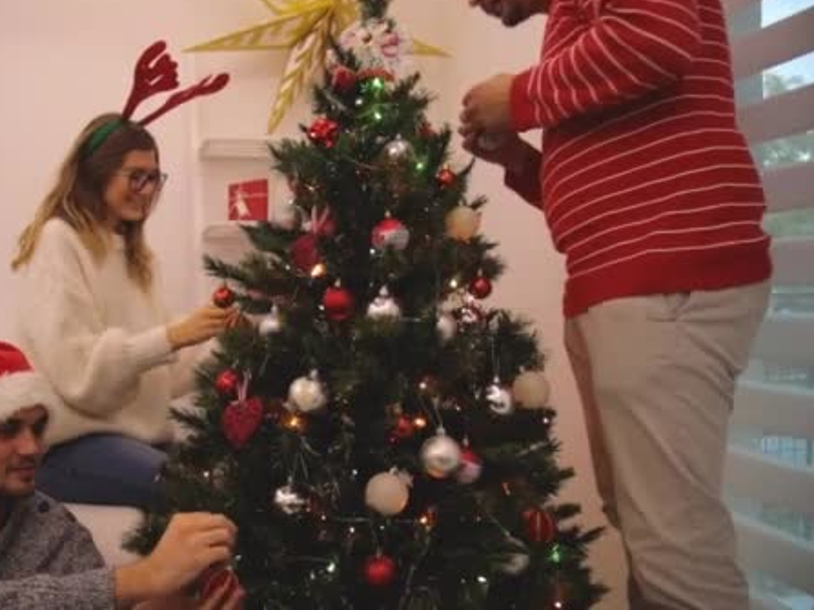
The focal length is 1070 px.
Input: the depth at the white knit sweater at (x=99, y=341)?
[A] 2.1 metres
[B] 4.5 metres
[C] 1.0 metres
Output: A
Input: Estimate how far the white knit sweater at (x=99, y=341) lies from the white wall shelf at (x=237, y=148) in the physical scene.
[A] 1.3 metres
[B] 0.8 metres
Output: A
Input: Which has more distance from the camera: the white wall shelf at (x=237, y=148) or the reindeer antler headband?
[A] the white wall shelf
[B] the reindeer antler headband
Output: A
